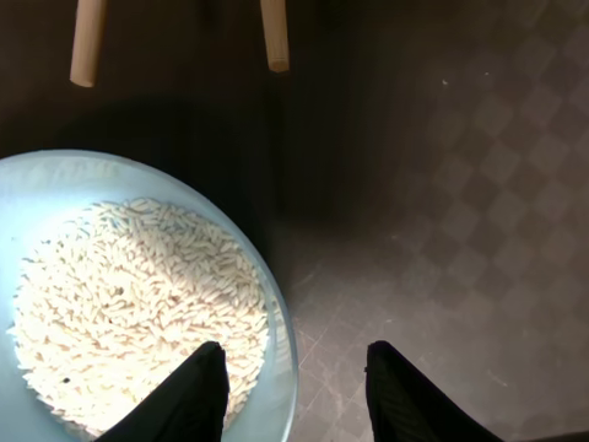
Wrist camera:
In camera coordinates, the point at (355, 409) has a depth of 0.157 m.
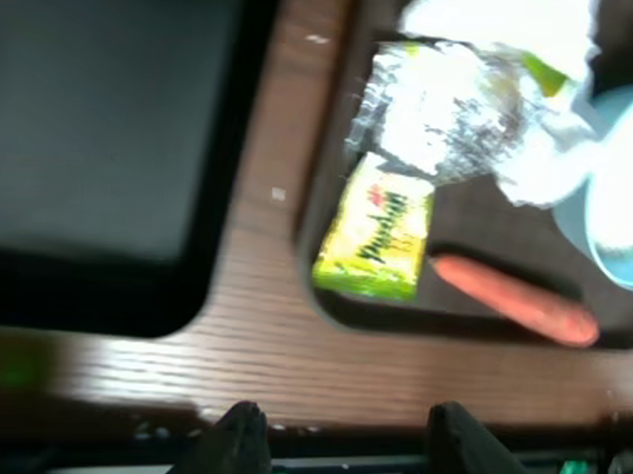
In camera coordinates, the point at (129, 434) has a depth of 0.285 m.
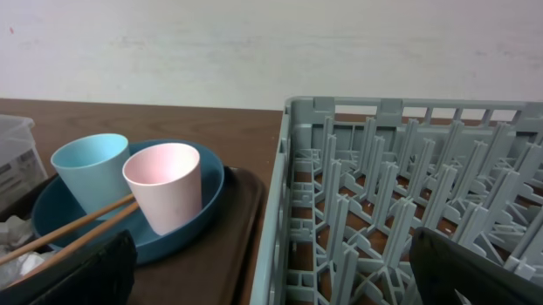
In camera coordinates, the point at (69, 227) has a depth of 0.255 m.
